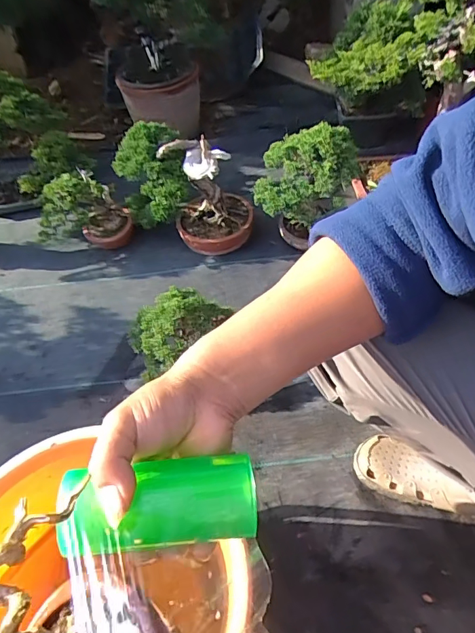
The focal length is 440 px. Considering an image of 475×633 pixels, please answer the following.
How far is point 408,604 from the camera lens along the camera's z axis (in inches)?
22.97

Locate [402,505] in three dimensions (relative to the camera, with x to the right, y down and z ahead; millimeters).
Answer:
(243, 280, 653)

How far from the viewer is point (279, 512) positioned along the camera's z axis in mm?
657

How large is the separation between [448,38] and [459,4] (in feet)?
0.15

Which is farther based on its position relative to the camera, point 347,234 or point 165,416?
point 347,234

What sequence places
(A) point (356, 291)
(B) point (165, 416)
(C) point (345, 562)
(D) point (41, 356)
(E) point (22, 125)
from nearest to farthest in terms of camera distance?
(B) point (165, 416)
(A) point (356, 291)
(C) point (345, 562)
(D) point (41, 356)
(E) point (22, 125)

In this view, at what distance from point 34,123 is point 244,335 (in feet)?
3.54

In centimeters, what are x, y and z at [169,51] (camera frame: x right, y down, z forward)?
(-18.9, -74.4, 124.0)

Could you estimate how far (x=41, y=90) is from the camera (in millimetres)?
1747

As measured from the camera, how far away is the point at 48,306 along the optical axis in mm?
951

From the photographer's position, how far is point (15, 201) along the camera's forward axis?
1.13 meters

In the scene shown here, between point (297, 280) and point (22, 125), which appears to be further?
point (22, 125)

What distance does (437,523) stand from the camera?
639 mm

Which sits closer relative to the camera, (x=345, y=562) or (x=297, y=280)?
(x=297, y=280)

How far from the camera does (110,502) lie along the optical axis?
10.34 inches

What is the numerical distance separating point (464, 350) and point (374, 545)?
0.37 metres

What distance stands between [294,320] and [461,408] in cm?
20.0

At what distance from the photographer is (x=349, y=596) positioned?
588 millimetres

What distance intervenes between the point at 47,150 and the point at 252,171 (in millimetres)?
515

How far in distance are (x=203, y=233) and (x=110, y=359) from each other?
34.1 cm

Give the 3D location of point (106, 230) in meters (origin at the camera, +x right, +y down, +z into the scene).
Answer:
(-0.302, -0.198, 1.020)

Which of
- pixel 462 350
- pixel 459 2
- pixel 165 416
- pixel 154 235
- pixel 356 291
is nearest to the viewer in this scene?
pixel 165 416

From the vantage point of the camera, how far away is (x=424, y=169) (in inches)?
12.36
